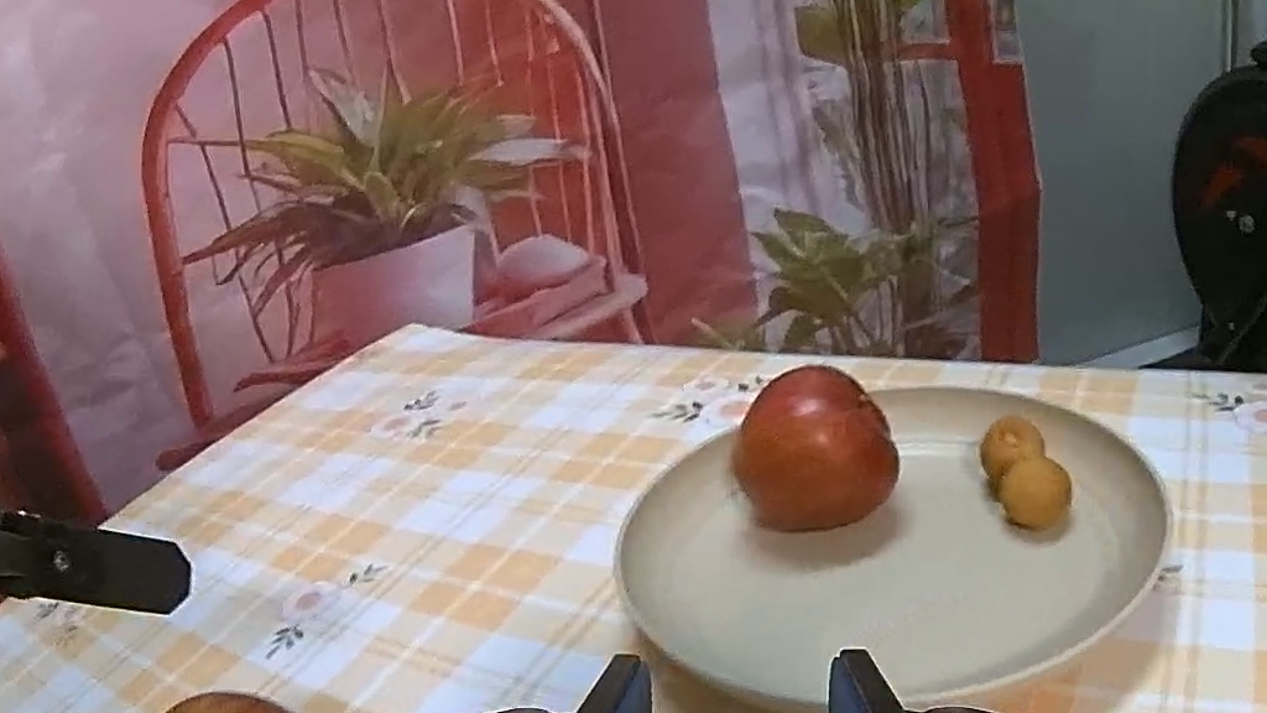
camera-to-beige plate distance	30.6 cm.
the reddish-brown apple near (817, 459) width, estimated	6.0 cm.
straight-line distance the beige plate near (962, 605) to the reddish-brown apple near (817, 459)	7.3 cm.
